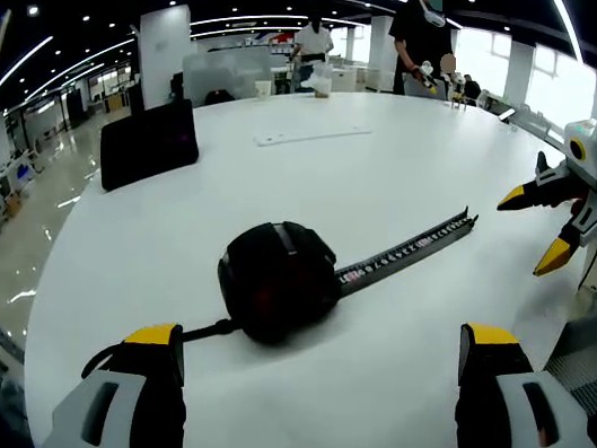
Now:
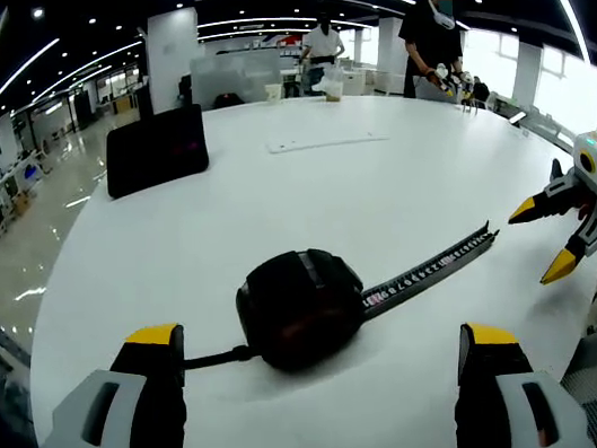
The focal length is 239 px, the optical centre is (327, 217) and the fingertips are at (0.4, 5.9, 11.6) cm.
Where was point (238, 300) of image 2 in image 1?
[220, 271]
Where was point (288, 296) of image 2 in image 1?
[263, 262]
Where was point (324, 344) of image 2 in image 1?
[301, 317]
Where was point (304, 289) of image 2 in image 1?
[279, 259]
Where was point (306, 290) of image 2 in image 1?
[281, 260]
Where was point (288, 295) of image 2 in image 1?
[263, 261]
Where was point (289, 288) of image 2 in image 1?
[266, 258]
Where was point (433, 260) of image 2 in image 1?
[411, 241]
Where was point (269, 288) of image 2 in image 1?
[247, 258]
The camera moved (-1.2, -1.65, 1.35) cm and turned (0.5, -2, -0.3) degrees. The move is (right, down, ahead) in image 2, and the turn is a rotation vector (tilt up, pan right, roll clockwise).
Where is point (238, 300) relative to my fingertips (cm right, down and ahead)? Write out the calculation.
Same point in image 1: (220, 271)
Lens distortion: too large to triangulate
Estimated depth: about 14.5 cm
Right of the camera: about -5.9 cm
Down from the camera: about 5.6 cm
From the fingertips = (right, down, depth) - fingertips = (-5.9, 5.6, 14.5) - (0.4, 5.9, 11.6) = (-6.3, -0.3, 2.9) cm
Between the fingers? no
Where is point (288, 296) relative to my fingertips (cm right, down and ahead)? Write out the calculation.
Same point in image 1: (263, 262)
Lens distortion: small
With the camera's turn undone = (263, 262) rotated by (-0.5, 2, 0.3) degrees = (272, 263)
Disparity in y = 263 - 296 = -33 px
Pixels from centre = 263 - 217 = 46 px
Depth = (focal length * move down - pixels from centre * move ahead) / disparity = (239 * (-1.65) - 46 * 1.35) / (-33) = (-394.35 - 62.1) / (-33) = -456.45 / (-33) = 13.8 cm
Right of the camera: about -2.4 cm
Down from the camera: about 4.8 cm
From the fingertips = (right, down, depth) - fingertips = (-2.4, 4.8, 13.8) - (0.4, 5.9, 11.6) = (-2.8, -1.1, 2.2) cm
Between the fingers? no
